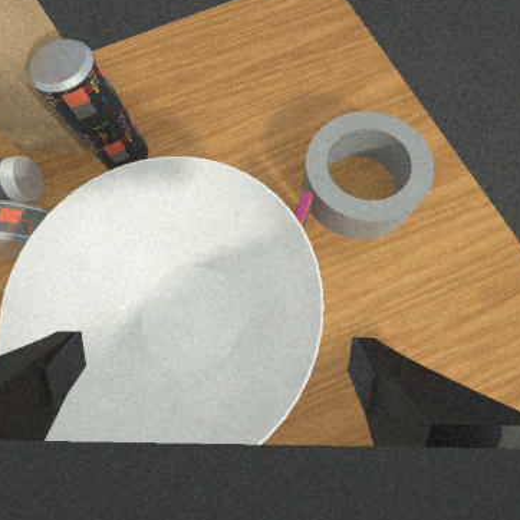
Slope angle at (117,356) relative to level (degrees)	50 degrees
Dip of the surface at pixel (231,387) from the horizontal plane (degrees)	52 degrees
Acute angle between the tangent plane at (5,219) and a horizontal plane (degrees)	20 degrees
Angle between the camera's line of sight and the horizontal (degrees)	74 degrees
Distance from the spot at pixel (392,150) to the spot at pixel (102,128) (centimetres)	27.5cm
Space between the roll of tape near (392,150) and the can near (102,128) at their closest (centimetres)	17.5cm
